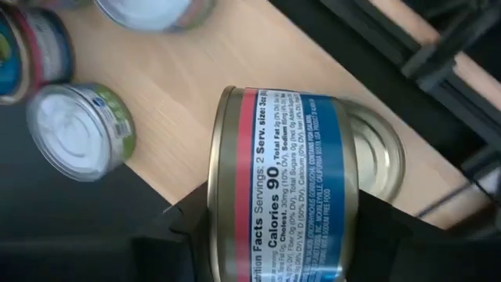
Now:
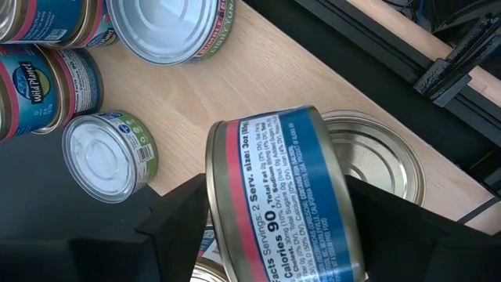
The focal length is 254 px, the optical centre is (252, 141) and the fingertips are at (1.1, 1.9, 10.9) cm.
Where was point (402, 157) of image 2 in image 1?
[388, 142]
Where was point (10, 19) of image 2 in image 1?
out of view
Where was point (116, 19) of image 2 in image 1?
out of view
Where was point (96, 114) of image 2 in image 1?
[67, 85]
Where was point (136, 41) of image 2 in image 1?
[113, 5]
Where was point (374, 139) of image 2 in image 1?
[364, 125]
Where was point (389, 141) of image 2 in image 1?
[377, 127]
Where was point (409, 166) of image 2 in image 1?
[393, 152]
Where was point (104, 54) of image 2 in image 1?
[75, 17]
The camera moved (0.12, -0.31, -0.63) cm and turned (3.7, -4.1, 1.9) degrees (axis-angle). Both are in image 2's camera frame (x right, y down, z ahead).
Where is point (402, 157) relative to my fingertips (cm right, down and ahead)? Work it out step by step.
Same point in image 1: (388, 142)
Lens distortion: small, but the shift is too small to rely on once the turn is undone
Depth by eye: about 13.6 cm
Right of the camera = (x - centre x) * depth / focal length = (402 - 252) * 13.6 / 254 = 8.0 cm
Down from the camera = (y - centre y) * depth / focal length = (157 - 141) * 13.6 / 254 = 0.9 cm
Offset = (right, down, depth) - fingertips = (8.0, 0.9, 13.6) - (1.1, 1.9, 10.9) = (6.9, -1.0, 2.7) cm
Between the fingers? no
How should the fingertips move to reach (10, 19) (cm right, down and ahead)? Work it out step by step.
Same point in image 1: out of view, so can't triangulate
Depth by eye: about 14.3 cm
Right of the camera = (x - centre x) * depth / focal length = (10 - 252) * 14.3 / 254 = -13.6 cm
Down from the camera = (y - centre y) * depth / focal length = (19 - 141) * 14.3 / 254 = -6.9 cm
Offset = (right, down, depth) - fingertips = (-13.6, -6.9, 14.3) - (1.1, 1.9, 10.9) = (-14.7, -8.8, 3.4) cm
Between the fingers? no
